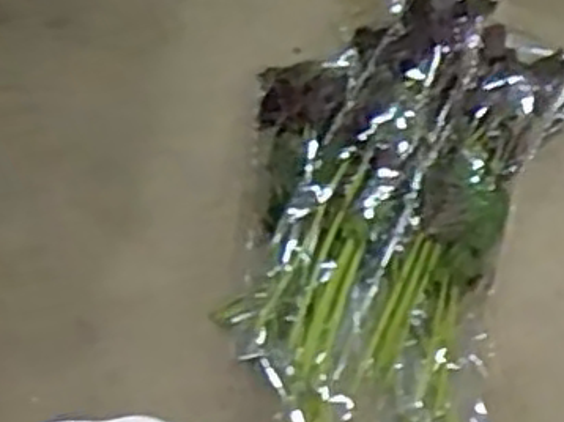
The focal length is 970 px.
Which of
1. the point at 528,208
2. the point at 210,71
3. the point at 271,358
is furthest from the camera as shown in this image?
the point at 210,71

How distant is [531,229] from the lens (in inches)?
40.47

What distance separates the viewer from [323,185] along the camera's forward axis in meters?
1.034

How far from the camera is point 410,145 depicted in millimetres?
1025

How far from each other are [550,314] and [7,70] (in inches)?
28.38

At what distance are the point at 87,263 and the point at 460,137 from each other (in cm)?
42.1

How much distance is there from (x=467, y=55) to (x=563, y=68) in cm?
11.7

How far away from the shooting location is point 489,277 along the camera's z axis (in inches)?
38.37

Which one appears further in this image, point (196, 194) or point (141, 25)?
point (141, 25)

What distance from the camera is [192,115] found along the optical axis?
115.8 centimetres

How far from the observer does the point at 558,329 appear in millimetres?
991

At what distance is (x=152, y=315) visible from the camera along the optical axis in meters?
1.009

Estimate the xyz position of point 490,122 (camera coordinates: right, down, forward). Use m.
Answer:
(0.224, -0.096, 1.034)

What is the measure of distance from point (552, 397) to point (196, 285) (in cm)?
38.1

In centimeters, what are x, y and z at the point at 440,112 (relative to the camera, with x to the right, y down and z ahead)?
(17.2, -10.7, 104.7)

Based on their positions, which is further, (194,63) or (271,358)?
(194,63)

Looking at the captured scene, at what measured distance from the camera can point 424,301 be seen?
967mm

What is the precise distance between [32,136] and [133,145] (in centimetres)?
12.9

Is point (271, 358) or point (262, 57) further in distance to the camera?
point (262, 57)

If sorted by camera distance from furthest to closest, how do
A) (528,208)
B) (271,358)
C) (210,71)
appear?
(210,71), (528,208), (271,358)

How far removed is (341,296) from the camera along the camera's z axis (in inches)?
38.08

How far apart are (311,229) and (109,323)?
0.227 m

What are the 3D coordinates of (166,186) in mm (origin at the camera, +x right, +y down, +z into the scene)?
(-129, -27, 1106)
